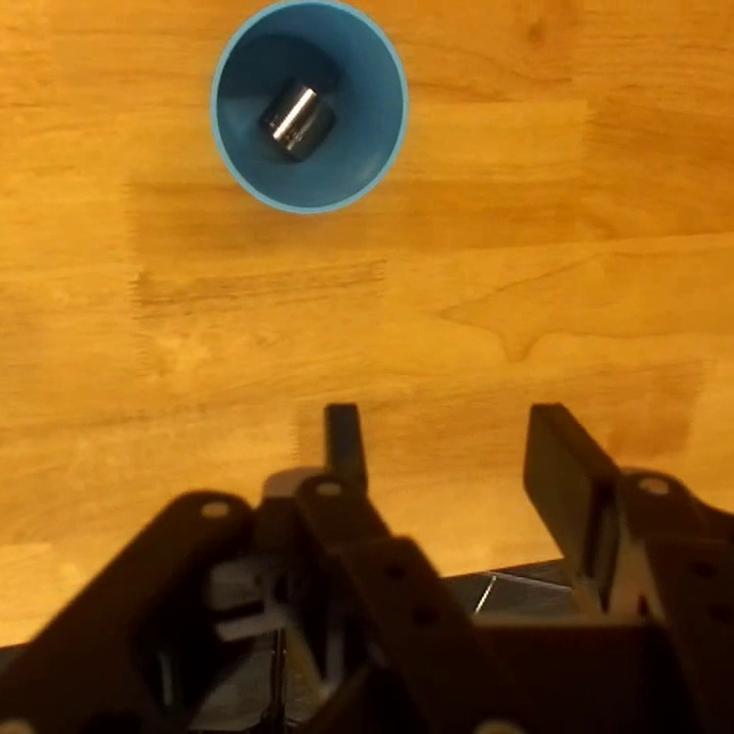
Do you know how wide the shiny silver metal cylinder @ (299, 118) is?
1.2 in
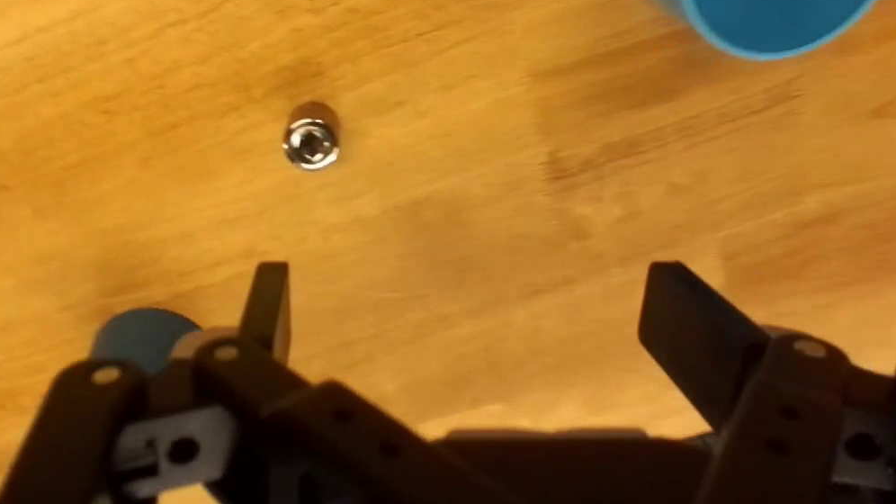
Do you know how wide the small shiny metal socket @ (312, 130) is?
1.0 in
